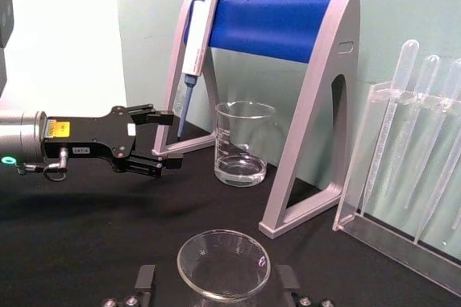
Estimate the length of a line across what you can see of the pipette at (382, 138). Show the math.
True span ≈ 21.0 cm
Edges: (361, 211), (412, 39)
Span in the image = √((412 - 361)² + (211 - 39)²) = 179 px
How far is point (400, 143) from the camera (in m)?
0.38
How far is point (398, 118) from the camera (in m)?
0.38
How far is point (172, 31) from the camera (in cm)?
73.3
